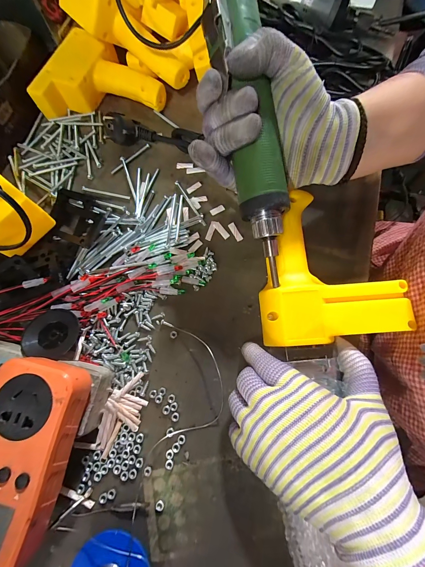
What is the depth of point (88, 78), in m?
0.307
